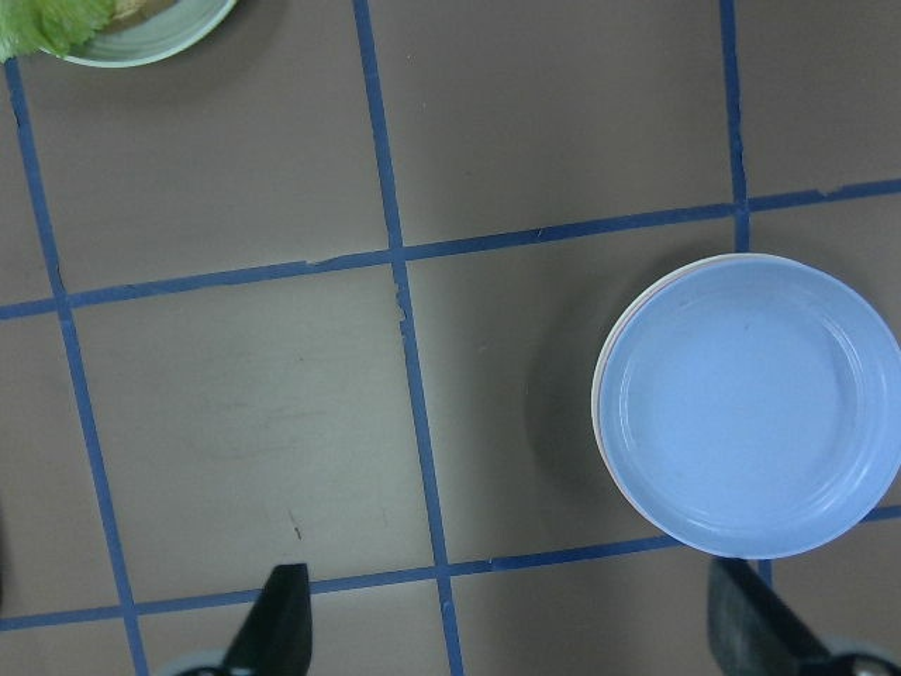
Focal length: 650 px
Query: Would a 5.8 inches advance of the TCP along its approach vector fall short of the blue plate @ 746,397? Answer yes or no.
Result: Yes
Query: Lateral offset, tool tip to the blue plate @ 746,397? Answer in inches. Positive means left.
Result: -7.8
